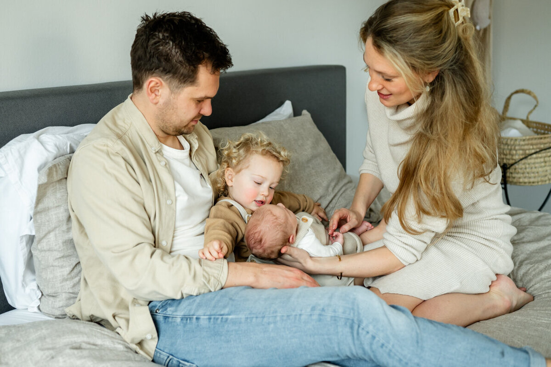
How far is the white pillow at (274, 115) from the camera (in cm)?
251.8
